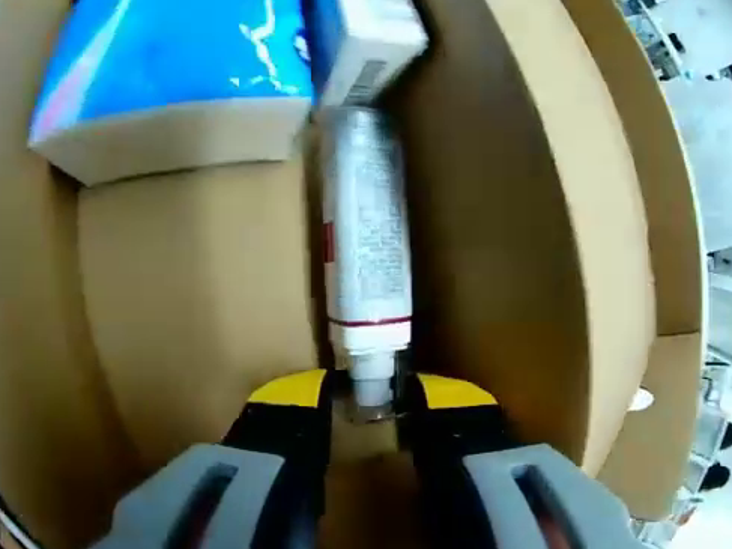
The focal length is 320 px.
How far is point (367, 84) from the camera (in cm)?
10.9
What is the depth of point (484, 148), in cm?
8.2
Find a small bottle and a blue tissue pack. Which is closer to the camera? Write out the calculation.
Small bottle: pixel (362, 188), depth ≈ 10.7 cm
Blue tissue pack: pixel (179, 60), depth ≈ 6.9 cm
Compare the depths: 6.9 < 10.7
Closer to the camera: blue tissue pack
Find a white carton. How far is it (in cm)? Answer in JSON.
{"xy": [367, 26], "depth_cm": 8.1}
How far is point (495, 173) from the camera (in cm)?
8.1
